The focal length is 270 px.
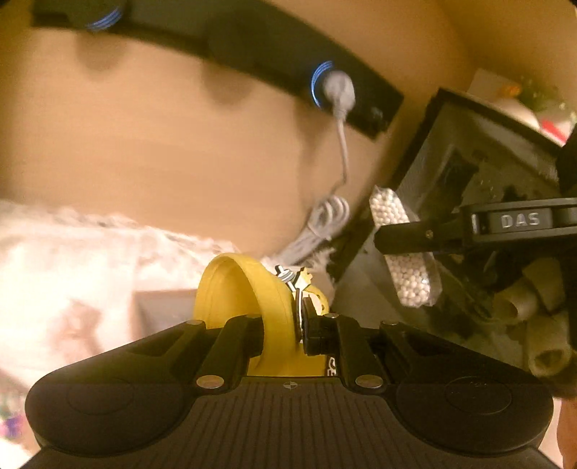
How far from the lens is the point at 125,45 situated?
0.16 metres

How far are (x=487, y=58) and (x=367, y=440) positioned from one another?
591 millimetres

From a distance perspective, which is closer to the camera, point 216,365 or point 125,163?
point 216,365

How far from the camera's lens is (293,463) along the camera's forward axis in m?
0.04

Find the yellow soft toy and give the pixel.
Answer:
(249,289)

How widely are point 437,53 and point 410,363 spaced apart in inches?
17.99

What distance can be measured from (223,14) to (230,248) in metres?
0.30

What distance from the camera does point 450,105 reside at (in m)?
0.28

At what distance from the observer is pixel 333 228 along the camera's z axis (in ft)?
1.38

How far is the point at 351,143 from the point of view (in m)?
0.35

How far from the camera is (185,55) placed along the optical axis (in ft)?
0.66

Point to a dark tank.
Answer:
(480, 202)

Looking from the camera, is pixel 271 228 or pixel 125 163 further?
pixel 271 228

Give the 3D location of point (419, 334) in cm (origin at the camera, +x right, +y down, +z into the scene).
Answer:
(4.3, 3.3, 7.9)

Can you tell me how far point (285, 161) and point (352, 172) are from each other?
0.11 metres

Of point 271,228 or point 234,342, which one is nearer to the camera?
point 234,342

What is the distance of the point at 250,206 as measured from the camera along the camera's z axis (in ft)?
1.17

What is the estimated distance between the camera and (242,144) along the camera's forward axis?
11.89 inches

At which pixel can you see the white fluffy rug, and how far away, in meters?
(72, 260), 0.222 meters

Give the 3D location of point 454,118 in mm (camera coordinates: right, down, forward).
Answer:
(212, -155, 279)
